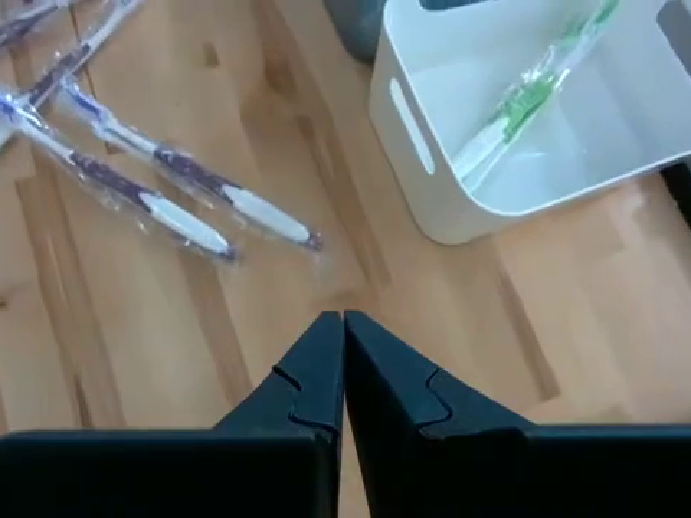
Depth reading at pixel 94,74 in centimetres? 29.3
Quick one: depth of the white bin at 540,123 in centimetres? 33.9
how far the white bin at 540,123 from pixel 41,85
Answer in centimetres. 33.6
At what distance from the camera does pixel 639,158 appear in centimetres? 34.2
camera to pixel 431,206 distance pls
Answer in centimetres. 27.4
does the camera sit more than 10 centimeters from pixel 475,269 Yes
